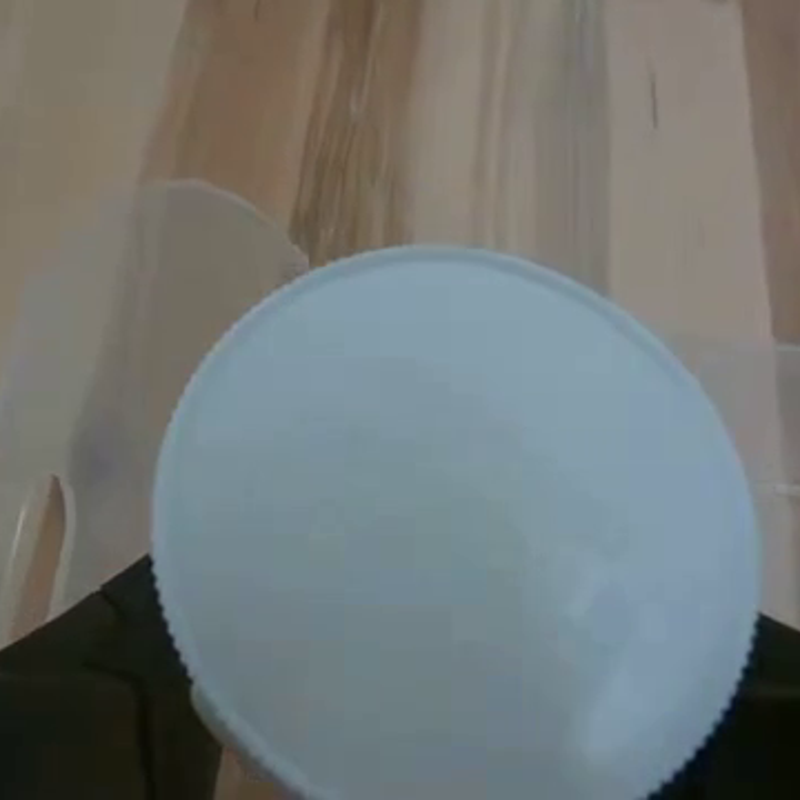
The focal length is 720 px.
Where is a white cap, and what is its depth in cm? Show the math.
Position in the image: (454, 512)
Edge pixels: (152, 523), (756, 523)
Apparent span = 756 - 152 = 604 px
Actual span ≈ 5.1 cm
Distance from the camera = focal length · actual span / apparent span = 720 · 5.1 / 604 = 6.1 cm
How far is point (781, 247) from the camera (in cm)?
19.8
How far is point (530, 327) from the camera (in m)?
0.065
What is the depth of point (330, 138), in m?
0.203
